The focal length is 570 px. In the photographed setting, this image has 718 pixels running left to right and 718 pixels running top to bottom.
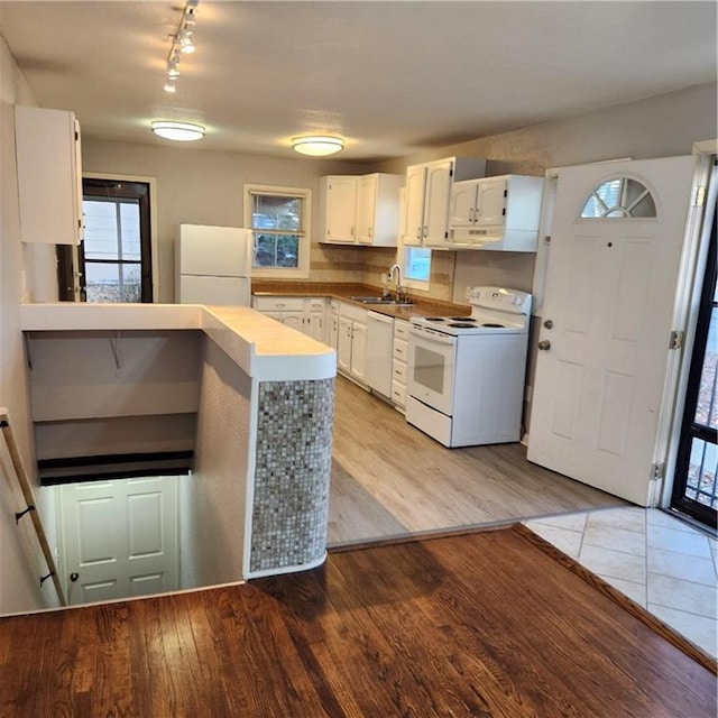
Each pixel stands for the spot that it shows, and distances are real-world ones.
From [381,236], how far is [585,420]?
3.26m

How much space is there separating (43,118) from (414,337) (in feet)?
9.41

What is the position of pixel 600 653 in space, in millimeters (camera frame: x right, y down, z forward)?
(844, 1028, 2006)

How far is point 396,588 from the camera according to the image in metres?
2.33

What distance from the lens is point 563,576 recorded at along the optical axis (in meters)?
2.51

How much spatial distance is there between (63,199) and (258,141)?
2729mm

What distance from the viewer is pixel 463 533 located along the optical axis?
9.34ft

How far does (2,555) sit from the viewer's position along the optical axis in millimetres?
2496

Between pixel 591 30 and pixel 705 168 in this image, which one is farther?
pixel 705 168

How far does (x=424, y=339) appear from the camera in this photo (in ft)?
14.6

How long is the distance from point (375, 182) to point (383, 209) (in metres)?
0.30

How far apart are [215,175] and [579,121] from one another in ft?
13.6

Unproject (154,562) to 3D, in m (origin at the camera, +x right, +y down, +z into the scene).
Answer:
(-1.73, 1.73, 4.87)

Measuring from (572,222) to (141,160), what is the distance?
15.4 ft

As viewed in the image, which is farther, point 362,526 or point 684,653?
point 362,526

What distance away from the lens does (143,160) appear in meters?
6.22

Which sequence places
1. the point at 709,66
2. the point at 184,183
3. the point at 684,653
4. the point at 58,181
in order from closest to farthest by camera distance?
the point at 684,653, the point at 709,66, the point at 58,181, the point at 184,183

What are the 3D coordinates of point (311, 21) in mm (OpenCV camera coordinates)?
(-196, -1387, 2365)

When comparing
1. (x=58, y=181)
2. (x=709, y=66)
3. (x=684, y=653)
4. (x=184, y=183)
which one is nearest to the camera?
(x=684, y=653)

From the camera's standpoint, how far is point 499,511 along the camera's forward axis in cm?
314

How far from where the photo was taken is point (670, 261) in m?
3.07

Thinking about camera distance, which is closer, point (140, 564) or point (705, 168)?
point (705, 168)

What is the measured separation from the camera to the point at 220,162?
6520 millimetres
